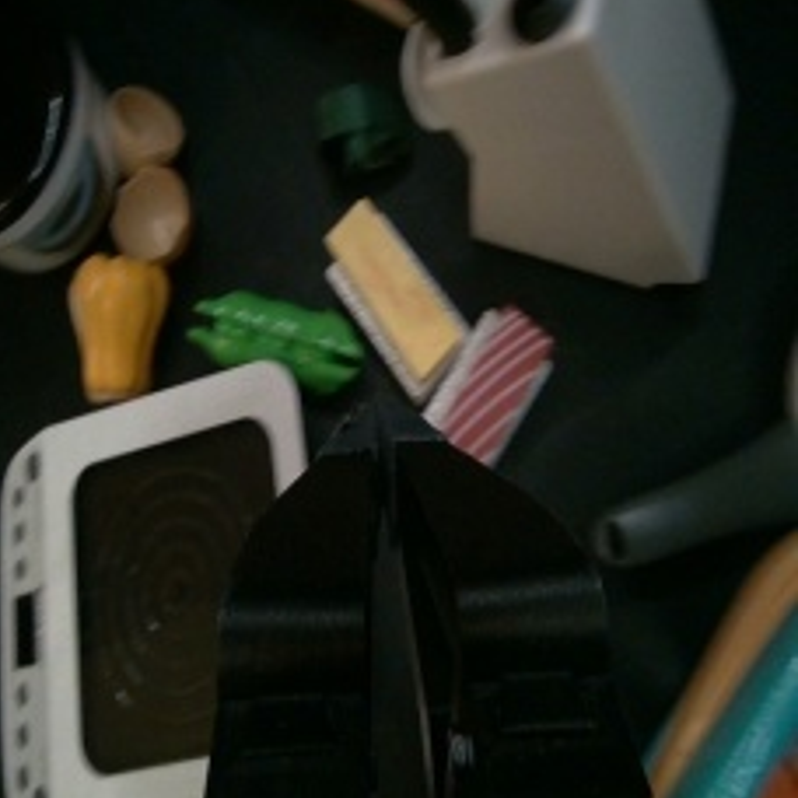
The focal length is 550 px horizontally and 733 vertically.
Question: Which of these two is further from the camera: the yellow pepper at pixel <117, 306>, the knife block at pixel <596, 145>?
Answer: The yellow pepper.

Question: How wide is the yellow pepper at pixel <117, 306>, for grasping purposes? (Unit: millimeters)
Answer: Best guess: 41 mm.

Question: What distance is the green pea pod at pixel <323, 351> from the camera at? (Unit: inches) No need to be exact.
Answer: It's 11 in away.

